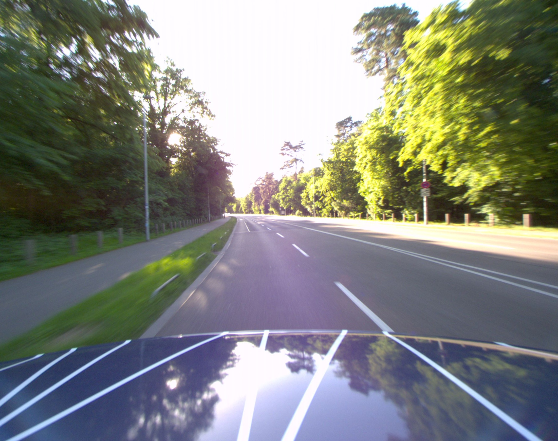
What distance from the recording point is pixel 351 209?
123 feet

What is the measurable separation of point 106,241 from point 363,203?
3217cm

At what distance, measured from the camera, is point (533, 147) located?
475 inches

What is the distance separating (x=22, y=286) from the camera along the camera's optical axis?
5396mm

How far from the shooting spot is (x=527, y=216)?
591 inches

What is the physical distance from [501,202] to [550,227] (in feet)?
11.0

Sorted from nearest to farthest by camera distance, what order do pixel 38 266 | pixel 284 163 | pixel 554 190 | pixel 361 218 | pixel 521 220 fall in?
pixel 38 266, pixel 554 190, pixel 521 220, pixel 361 218, pixel 284 163

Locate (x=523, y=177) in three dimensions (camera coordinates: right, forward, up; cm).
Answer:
(1254, 1254, 224)

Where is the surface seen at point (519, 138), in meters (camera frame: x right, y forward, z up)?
(11.15, 11.30, 3.85)

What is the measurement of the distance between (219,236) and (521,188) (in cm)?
1832

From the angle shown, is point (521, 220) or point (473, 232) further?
point (521, 220)

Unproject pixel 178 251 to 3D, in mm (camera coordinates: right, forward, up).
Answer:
(-4372, 9777, -1313)

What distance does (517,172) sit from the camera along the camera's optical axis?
44.3 feet

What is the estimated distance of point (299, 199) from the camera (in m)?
62.4

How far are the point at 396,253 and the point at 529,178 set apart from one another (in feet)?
31.8

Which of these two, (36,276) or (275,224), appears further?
(275,224)

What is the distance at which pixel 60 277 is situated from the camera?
6.23 m

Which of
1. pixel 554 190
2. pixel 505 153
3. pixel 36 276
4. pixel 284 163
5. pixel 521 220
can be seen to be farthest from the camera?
pixel 284 163

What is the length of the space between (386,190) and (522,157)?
13.7m

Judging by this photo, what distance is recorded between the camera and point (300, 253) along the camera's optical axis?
9.45 m

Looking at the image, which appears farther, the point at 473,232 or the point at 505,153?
the point at 473,232

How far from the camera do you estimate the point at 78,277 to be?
6.16m

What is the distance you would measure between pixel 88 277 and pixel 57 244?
18.7 feet
